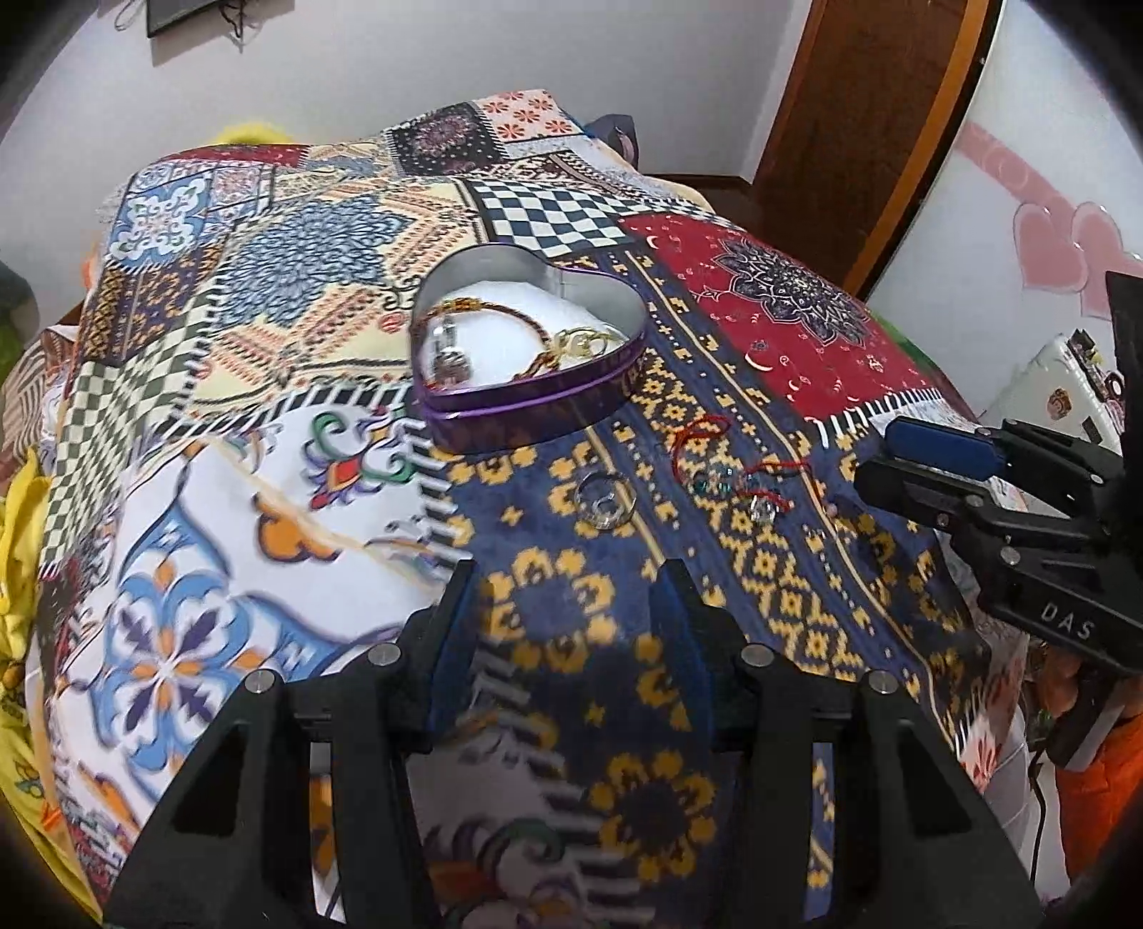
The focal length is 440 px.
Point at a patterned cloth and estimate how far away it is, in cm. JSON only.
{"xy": [251, 475], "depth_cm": 12.9}
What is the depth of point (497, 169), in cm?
46.8
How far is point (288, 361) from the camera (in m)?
0.164
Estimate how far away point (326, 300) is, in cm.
18.7
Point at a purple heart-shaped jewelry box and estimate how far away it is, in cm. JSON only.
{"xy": [553, 404], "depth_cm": 15.6}
